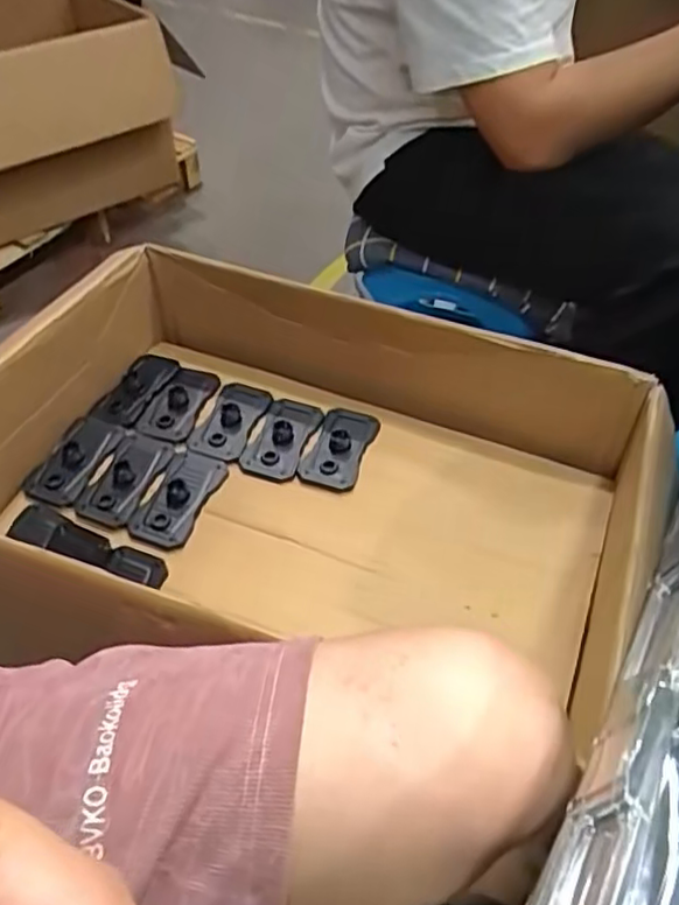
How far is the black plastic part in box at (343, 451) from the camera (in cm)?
74.8
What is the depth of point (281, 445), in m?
0.741
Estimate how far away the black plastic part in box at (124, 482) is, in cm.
72.1
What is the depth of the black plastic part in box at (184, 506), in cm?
70.1
